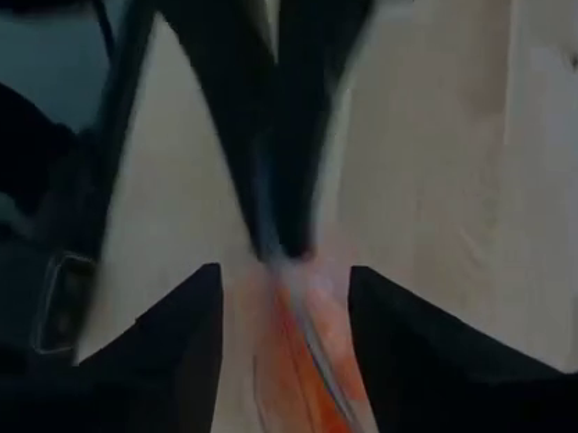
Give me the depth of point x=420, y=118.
26.0 centimetres

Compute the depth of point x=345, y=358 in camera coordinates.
23.5 centimetres

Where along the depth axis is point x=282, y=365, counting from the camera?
23.1 centimetres

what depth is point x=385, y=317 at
8.2 centimetres

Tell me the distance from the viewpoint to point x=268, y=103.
9.3 centimetres

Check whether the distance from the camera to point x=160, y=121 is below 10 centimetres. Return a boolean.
false

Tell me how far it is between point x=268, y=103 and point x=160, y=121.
16.9 centimetres

